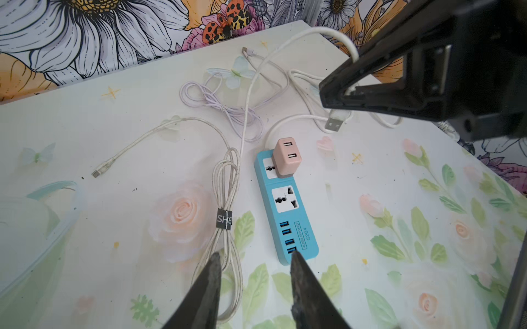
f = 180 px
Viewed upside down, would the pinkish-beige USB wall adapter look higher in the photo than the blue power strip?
No
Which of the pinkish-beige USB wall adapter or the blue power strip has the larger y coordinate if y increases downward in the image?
The blue power strip
